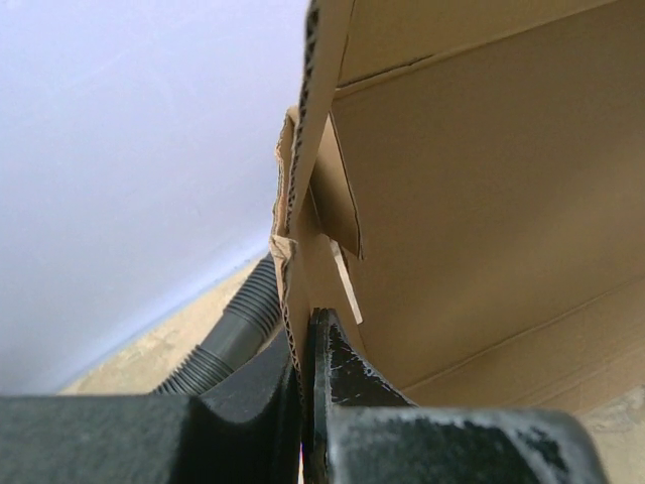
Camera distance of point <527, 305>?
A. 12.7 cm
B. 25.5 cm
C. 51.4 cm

B

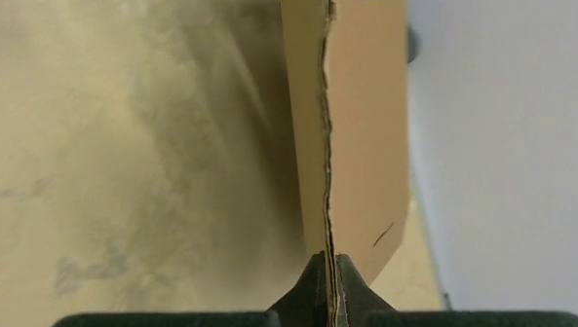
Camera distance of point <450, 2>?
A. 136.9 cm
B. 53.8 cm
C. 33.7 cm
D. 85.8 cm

B

